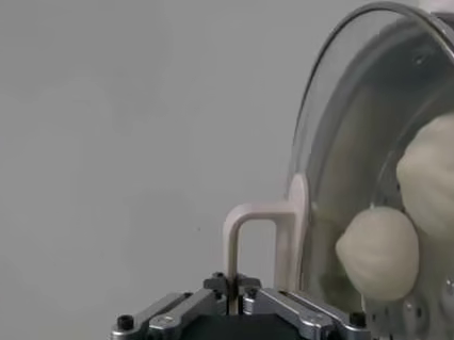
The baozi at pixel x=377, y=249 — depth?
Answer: 0.271 m
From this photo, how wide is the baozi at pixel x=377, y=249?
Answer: 0.060 m
